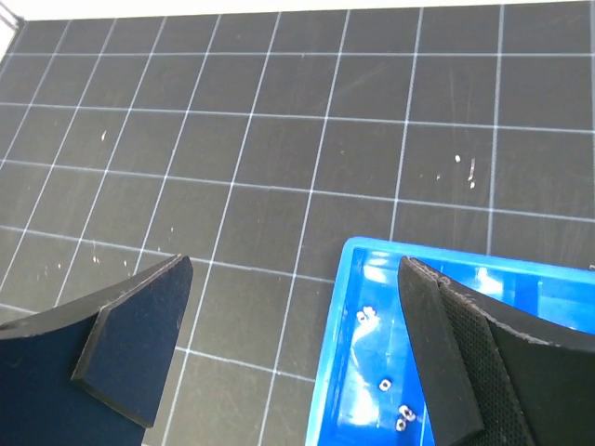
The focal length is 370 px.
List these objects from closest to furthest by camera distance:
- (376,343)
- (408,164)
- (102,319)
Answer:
1. (102,319)
2. (376,343)
3. (408,164)

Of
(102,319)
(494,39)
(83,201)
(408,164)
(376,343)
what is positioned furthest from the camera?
(83,201)

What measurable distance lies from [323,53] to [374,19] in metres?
0.088

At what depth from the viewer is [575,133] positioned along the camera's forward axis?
0.413 metres

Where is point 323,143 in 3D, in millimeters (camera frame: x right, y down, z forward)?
(32, -103, 476)

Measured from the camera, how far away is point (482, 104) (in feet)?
1.467

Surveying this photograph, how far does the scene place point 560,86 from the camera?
0.434 m

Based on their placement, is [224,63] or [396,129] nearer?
[396,129]

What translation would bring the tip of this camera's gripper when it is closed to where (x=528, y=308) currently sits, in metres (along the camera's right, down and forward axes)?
(0.212, 0.060, 0.180)

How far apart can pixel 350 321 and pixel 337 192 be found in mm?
156

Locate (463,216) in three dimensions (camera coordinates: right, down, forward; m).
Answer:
(0.186, -0.007, 0.409)

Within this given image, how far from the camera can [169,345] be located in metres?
0.127

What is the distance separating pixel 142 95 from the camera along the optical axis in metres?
0.572

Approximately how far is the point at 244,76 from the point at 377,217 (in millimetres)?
296

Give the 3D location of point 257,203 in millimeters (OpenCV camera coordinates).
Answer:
(-54, -25, 469)

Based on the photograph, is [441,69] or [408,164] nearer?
[408,164]

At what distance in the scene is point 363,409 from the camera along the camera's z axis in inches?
14.30

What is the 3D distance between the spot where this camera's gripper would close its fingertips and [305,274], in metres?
0.280

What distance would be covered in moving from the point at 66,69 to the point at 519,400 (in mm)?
779

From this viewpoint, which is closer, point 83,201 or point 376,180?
point 376,180

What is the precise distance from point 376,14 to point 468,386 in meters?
0.559

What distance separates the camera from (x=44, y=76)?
25.04 inches

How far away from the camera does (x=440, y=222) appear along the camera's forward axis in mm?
413

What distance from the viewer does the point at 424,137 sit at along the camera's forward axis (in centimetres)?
45.0

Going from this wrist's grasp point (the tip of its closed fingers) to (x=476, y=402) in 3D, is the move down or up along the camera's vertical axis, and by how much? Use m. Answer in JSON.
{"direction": "down", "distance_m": 0.024}

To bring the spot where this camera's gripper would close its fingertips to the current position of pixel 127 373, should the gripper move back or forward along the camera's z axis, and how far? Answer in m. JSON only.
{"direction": "back", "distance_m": 0.053}

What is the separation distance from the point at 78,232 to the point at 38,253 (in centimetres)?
6.7
